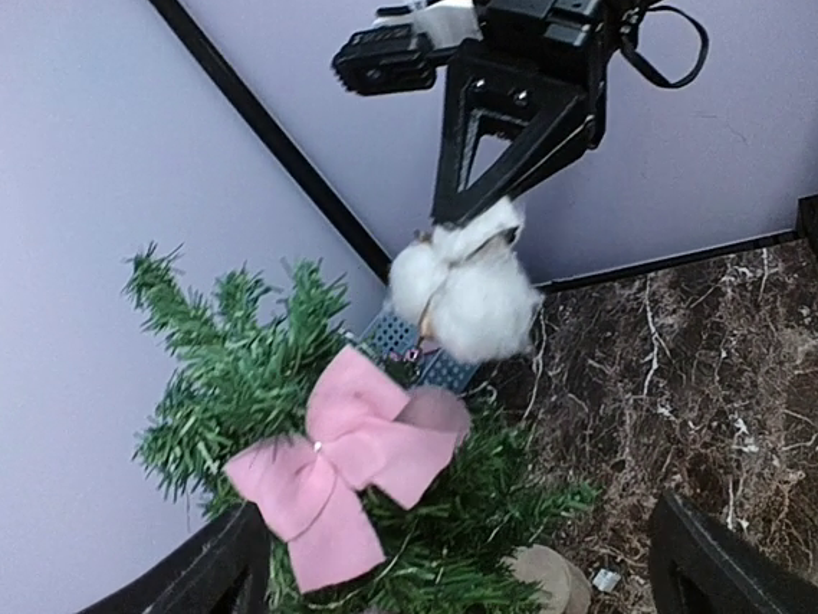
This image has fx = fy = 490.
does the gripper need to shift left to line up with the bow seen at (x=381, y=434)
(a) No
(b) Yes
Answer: b
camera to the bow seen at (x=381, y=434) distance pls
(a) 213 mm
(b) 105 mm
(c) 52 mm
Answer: a
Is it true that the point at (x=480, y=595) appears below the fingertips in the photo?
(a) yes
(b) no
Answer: a
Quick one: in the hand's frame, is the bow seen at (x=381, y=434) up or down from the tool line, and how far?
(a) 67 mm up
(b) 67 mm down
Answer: b
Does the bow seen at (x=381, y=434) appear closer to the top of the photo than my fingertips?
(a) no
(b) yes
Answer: b
